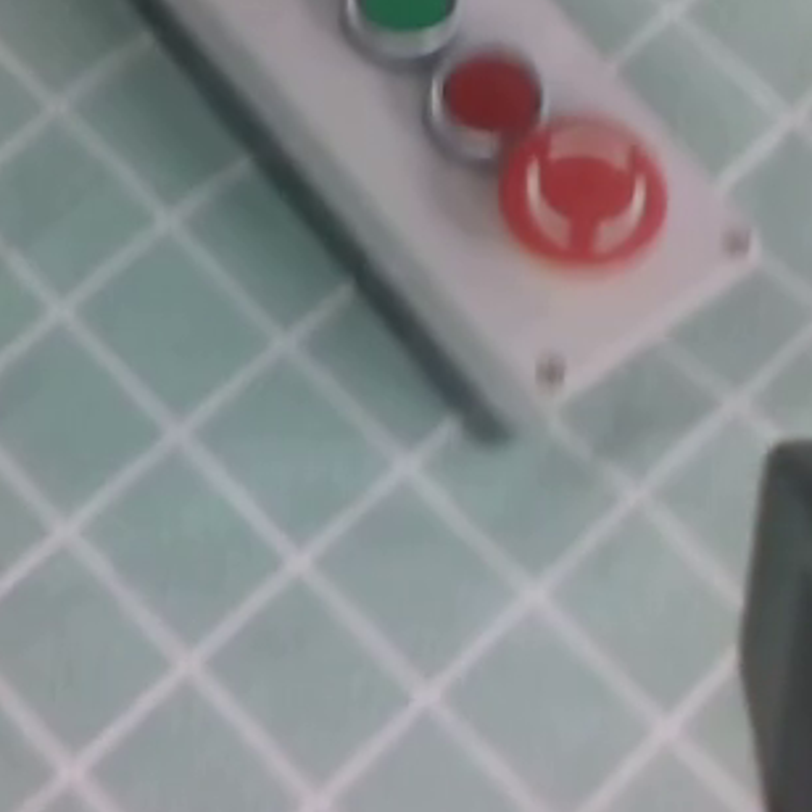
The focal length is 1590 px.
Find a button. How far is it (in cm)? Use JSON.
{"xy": [583, 196], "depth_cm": 36.2}
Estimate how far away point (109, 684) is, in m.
0.40
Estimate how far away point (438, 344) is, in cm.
40.0
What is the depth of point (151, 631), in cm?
40.0
